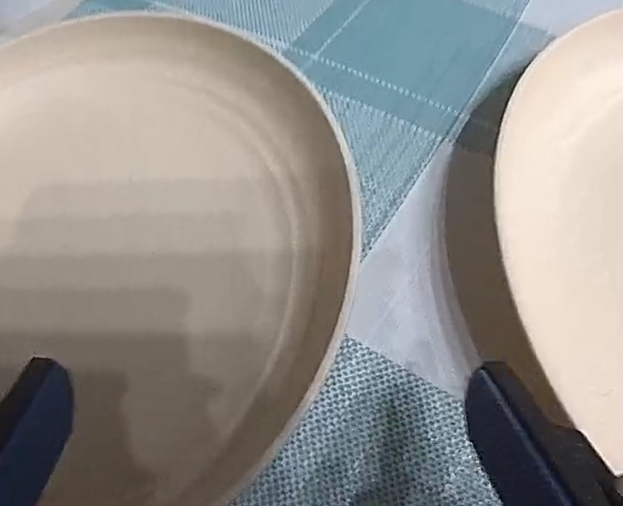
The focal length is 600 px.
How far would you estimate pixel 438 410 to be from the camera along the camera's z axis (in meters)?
0.155

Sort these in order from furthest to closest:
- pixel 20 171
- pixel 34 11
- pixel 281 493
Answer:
1. pixel 34 11
2. pixel 20 171
3. pixel 281 493

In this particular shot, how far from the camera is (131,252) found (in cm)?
19.0

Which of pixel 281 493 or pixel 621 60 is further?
pixel 621 60

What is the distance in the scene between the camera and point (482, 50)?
0.705 feet

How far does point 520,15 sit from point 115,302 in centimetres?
19.3

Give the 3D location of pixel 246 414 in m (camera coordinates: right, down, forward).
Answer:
(-0.018, 0.045, 0.160)

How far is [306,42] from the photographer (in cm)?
22.7

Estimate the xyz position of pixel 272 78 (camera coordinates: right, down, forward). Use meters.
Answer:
(-0.013, -0.062, 0.204)

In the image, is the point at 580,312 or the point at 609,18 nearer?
the point at 580,312

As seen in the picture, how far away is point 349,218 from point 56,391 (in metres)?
0.096

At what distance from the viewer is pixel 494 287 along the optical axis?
0.560 ft

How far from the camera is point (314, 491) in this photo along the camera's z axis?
14.9 centimetres

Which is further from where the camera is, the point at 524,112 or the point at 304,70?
the point at 304,70

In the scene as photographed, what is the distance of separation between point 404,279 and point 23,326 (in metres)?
0.125

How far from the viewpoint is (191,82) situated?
22.4 centimetres

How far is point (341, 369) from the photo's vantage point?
0.164 m

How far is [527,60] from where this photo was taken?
0.211 m

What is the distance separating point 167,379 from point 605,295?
133 millimetres

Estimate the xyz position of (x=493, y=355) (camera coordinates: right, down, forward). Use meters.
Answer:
(0.051, 0.029, 0.161)

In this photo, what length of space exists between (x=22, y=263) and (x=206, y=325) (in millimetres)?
75

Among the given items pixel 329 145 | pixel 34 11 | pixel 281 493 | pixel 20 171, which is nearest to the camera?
pixel 281 493
